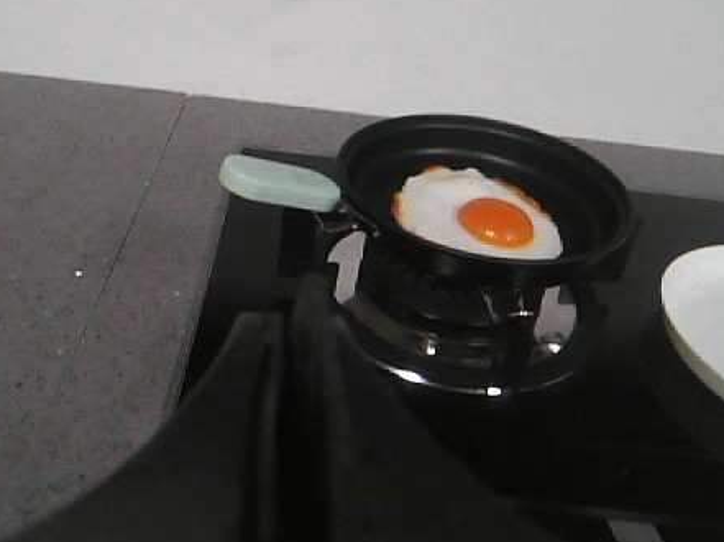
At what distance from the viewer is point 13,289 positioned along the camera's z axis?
18.25 inches

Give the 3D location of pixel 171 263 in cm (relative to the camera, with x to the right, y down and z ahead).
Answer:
(-12.1, -0.4, 50.6)

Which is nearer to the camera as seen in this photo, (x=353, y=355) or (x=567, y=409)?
(x=353, y=355)

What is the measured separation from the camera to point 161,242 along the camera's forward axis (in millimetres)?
525

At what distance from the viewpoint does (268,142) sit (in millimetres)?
660

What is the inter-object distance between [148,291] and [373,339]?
0.459 ft

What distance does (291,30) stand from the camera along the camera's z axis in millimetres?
688

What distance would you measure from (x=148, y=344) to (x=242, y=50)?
0.347 meters

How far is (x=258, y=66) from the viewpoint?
27.85 inches

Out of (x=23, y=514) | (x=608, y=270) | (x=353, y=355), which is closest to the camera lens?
(x=353, y=355)

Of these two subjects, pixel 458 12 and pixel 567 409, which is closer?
pixel 567 409

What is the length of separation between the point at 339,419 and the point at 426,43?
0.650m

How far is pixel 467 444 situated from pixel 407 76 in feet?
1.306

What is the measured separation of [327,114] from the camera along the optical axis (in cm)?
72.5

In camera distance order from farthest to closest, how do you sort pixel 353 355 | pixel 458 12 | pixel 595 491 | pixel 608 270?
1. pixel 458 12
2. pixel 608 270
3. pixel 595 491
4. pixel 353 355

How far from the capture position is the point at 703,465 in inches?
16.89

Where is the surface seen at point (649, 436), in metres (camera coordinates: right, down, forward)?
(0.146, 0.083, 0.441)

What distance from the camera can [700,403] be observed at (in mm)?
467

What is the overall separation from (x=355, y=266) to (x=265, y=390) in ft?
1.316

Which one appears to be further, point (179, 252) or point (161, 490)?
point (179, 252)

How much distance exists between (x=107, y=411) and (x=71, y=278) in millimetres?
113

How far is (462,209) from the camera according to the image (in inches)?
17.86

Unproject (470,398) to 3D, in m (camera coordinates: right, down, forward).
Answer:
(0.056, 0.066, 0.441)
